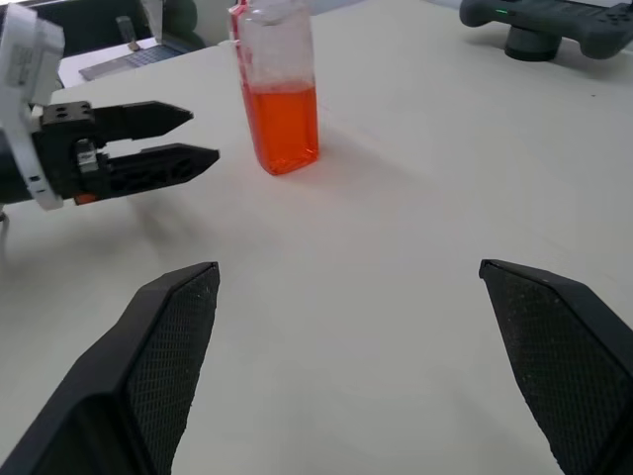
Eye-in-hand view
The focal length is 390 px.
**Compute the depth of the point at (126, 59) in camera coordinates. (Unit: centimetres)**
100.2 cm

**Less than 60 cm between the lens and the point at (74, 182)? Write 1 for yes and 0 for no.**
1

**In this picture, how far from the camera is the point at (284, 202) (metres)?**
0.331 m

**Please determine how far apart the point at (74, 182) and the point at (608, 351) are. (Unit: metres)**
0.293 m

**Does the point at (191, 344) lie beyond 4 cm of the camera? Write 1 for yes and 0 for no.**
1

